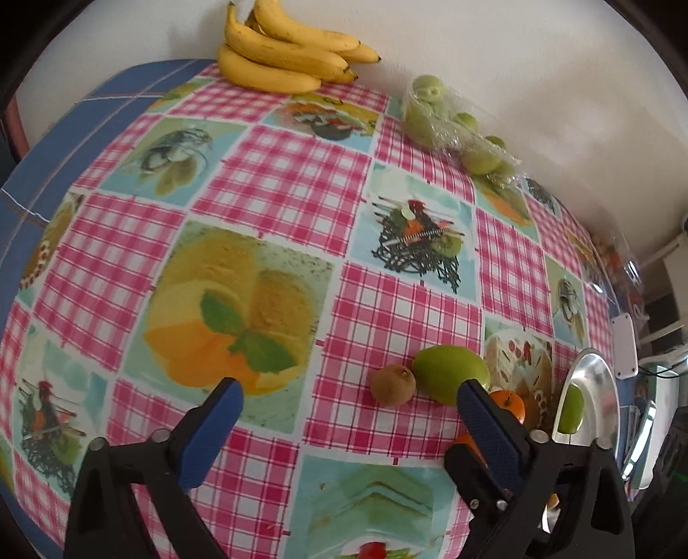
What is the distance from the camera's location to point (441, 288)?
0.656ft

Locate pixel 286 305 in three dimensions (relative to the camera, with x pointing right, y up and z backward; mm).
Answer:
(-38, -2, -161)

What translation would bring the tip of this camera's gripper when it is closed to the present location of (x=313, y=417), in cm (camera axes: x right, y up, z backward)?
(-2.0, -3.2, -1.1)

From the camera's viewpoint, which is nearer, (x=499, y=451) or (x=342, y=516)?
(x=499, y=451)

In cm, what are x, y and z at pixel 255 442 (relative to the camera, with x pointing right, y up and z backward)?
(-5.2, -7.8, -12.7)

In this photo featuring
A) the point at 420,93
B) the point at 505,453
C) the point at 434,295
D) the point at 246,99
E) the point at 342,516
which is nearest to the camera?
the point at 505,453

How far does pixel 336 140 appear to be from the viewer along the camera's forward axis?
0.747ft

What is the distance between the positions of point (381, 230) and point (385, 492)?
0.190m

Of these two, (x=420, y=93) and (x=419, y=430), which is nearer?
(x=419, y=430)

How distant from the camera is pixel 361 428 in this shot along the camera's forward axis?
0.482 ft

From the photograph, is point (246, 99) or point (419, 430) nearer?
point (419, 430)

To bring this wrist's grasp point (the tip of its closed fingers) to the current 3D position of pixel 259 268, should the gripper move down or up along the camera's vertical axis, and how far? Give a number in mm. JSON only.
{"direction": "up", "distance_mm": 57}

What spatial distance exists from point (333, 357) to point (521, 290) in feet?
0.690

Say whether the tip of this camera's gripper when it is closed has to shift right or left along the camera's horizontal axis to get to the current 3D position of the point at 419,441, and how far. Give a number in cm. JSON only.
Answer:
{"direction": "right", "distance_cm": 4.7}

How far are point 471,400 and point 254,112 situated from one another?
312mm

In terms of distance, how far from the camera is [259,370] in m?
0.143

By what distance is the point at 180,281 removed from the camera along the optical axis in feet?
0.475

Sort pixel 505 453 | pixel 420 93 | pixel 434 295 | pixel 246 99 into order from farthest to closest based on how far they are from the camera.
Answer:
1. pixel 420 93
2. pixel 246 99
3. pixel 434 295
4. pixel 505 453

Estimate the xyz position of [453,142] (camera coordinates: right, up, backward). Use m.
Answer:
(0.118, 0.181, -0.240)

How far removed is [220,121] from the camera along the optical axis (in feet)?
0.658

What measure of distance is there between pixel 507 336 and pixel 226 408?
0.730 ft

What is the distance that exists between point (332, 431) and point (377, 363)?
0.168 ft

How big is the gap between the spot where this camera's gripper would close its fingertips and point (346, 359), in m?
0.030

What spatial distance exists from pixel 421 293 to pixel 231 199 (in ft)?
0.525

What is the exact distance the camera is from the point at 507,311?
0.216m

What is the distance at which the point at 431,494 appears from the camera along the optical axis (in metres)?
0.140

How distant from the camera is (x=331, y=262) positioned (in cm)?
18.0
